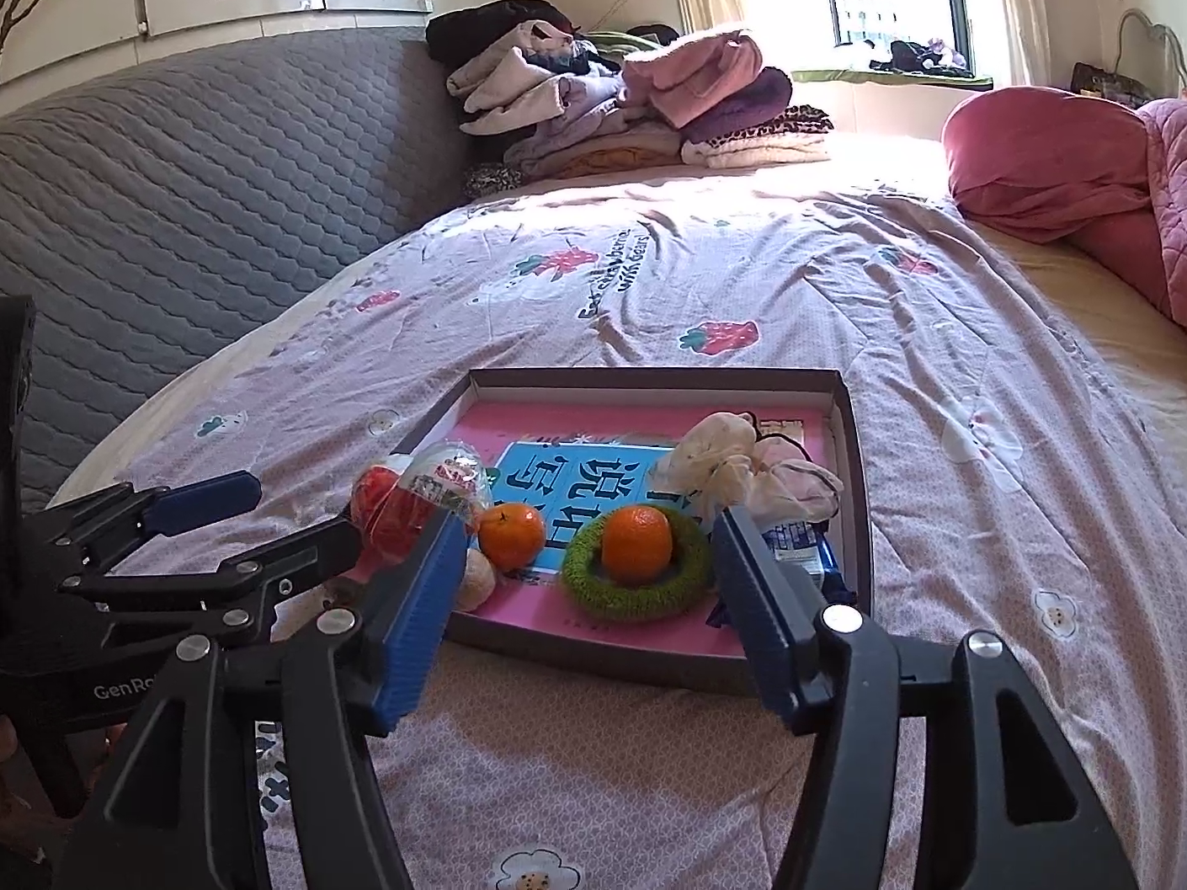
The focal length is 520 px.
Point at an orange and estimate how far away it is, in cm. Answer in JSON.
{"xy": [638, 543], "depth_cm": 24.0}
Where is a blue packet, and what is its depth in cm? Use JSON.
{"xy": [796, 541], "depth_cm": 22.4}
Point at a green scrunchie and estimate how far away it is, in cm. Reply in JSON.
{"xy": [636, 600], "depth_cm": 22.4}
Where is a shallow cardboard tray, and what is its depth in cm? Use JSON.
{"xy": [851, 461], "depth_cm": 27.6}
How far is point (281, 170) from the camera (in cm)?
81.9
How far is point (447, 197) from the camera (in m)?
1.280
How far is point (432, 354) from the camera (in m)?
0.531
